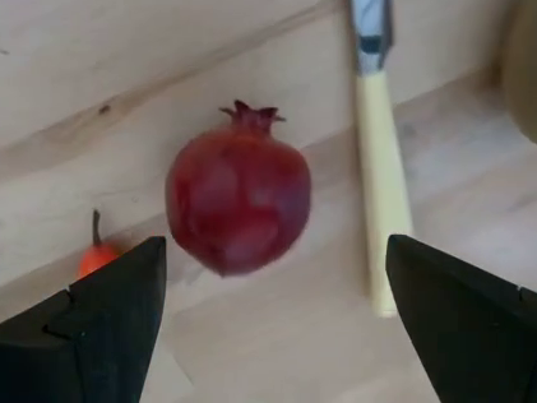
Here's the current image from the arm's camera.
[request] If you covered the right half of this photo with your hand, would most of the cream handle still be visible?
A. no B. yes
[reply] A. no
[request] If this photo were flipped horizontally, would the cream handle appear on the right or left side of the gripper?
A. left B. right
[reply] A. left
